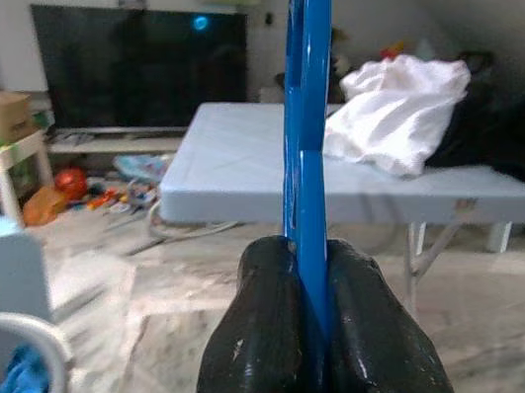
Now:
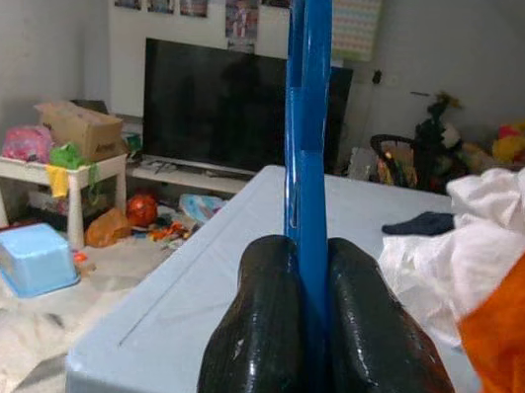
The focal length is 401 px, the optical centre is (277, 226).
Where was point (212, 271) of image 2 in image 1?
[207, 155]
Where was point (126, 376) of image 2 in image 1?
[197, 189]
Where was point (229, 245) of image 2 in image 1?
[209, 144]
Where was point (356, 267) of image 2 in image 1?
on the gripper
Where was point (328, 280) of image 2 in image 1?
on the gripper
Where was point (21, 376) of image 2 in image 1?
hidden
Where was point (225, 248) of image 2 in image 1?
[207, 146]
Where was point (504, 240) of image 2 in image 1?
[381, 99]
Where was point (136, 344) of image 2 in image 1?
[191, 181]
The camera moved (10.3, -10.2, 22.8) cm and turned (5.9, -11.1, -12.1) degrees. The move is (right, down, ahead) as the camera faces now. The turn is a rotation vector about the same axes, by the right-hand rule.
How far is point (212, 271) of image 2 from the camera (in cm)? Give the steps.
Match in image 1: (207, 155)
Lens distortion: small
Without the rotation = (207, 155) rotated by (-5.9, 11.1, 12.1) degrees = (297, 193)
Shift in x = 297 - 212 = 85 px
Pixels from centre = 297 - 277 = 20 px
Depth = (focal length · move right - pixels from centre · move ahead) / shift = (401 · 10.3 - 20 · 22.8) / 85 = (4130.3 - 456) / 85 = 3674.3 / 85 = 43.2 cm
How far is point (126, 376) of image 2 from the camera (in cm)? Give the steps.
Match in image 1: (197, 189)
Lens distortion: small
Without the rotation = (197, 189) rotated by (-5.9, 11.1, 12.1) degrees = (280, 223)
Shift in x = 280 - 126 = 154 px
Pixels from centre = 280 - 277 = 3 px
Depth = (focal length · move right - pixels from centre · move ahead) / shift = (401 · 10.3 - 3 · 22.8) / 154 = (4130.3 - 68.4) / 154 = 4061.9 / 154 = 26.4 cm
